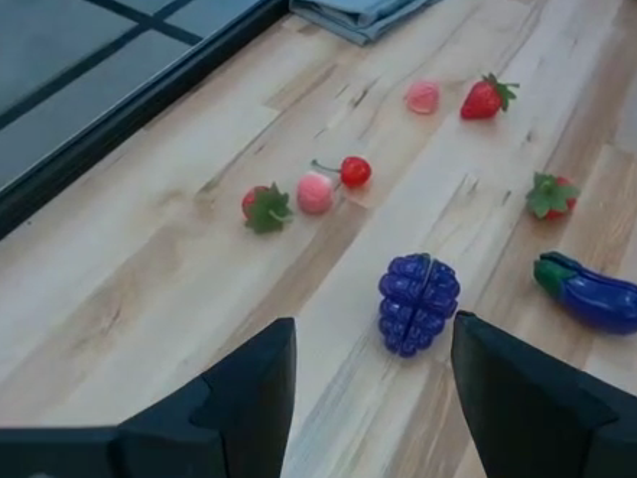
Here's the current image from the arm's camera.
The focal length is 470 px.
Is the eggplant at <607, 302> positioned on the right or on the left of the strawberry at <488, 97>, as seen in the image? right
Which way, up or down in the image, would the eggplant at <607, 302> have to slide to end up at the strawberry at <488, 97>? up
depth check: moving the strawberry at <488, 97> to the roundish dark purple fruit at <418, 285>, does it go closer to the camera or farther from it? closer
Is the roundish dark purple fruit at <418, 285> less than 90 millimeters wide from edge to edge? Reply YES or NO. YES
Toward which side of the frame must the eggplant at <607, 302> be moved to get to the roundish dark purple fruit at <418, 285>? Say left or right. left
